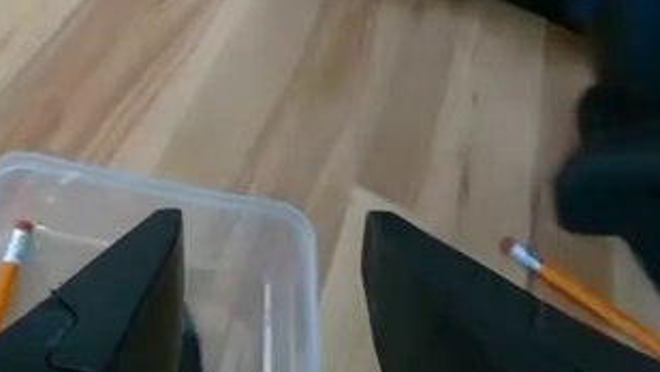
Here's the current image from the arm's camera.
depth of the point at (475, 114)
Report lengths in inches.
~15.7 in
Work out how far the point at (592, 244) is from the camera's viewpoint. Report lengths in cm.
~37.1 cm
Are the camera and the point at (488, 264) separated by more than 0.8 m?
Nope
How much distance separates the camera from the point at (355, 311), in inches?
~11.8 in
